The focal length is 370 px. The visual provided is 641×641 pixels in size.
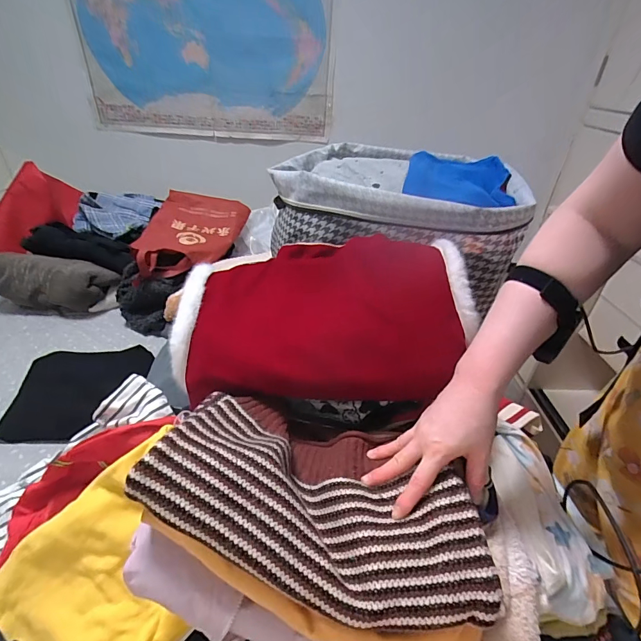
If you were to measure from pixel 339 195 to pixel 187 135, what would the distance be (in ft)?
6.261

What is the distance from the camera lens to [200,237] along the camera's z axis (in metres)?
1.284

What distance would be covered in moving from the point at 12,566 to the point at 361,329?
1.815 ft

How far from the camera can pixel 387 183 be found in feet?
2.721

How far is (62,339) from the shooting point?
1.142 metres

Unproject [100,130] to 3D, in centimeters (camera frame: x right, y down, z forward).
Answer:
(-134.7, -116.2, 225.0)

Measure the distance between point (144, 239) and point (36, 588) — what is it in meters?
0.935

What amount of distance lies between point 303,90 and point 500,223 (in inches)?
67.46

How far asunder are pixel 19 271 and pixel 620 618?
5.269 feet

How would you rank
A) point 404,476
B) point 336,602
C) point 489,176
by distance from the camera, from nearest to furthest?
point 336,602 → point 404,476 → point 489,176

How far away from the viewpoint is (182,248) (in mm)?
1181

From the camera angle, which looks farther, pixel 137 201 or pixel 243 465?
pixel 137 201

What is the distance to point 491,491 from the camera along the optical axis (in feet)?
1.389

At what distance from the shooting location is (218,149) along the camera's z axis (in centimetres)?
229.1

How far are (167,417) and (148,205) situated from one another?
48.60 inches

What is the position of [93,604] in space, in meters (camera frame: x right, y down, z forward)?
(-0.286, 0.357, 0.463)

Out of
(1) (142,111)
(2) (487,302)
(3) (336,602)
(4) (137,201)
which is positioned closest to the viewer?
(3) (336,602)

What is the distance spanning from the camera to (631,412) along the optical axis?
48.4 cm

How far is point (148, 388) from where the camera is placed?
0.569 m

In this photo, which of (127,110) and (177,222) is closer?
(177,222)

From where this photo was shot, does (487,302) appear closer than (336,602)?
No

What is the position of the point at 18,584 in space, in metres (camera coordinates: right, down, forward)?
(-0.395, 0.347, 0.482)

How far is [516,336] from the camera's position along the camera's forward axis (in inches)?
14.81
